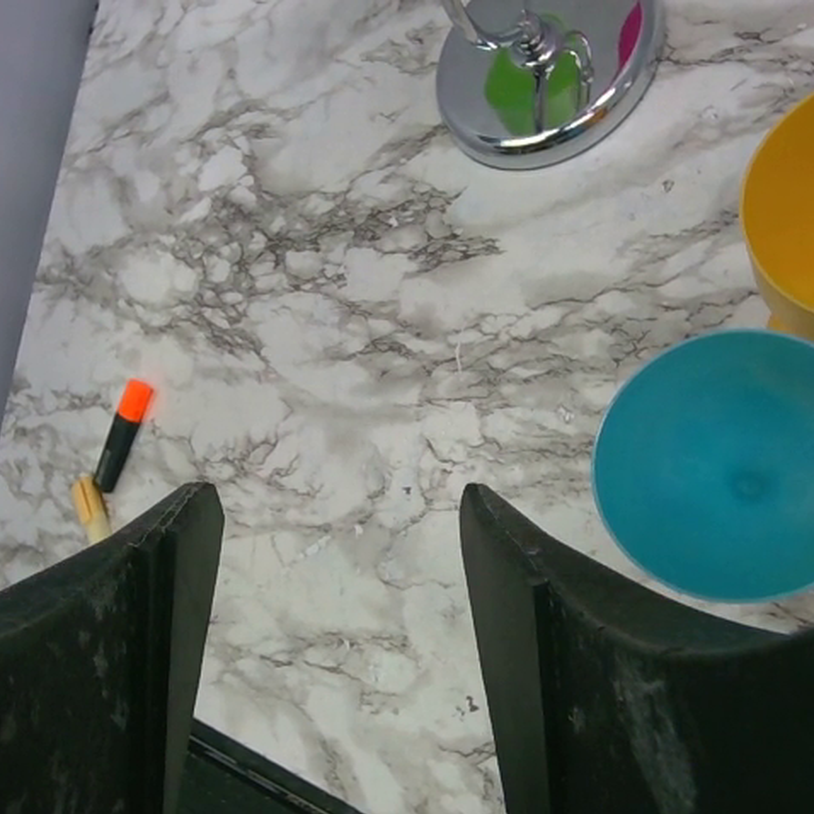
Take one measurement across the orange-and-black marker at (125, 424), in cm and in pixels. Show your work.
Physical size: about 10.6 cm
Opposite edges: (100, 489), (142, 382)
Size in pixels = sqrt((142 - 100)^2 + (489 - 382)^2) = 115 px
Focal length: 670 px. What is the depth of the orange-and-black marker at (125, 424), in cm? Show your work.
Depth = focal length * physical size / size in pixels = 670 * 10.6 / 115 = 61.8 cm
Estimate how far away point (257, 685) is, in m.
0.491
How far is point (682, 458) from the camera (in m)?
0.256
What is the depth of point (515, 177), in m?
0.441
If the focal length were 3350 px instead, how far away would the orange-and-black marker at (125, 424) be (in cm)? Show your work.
Depth = focal length * physical size / size in pixels = 3350 * 10.6 / 115 = 308.8 cm
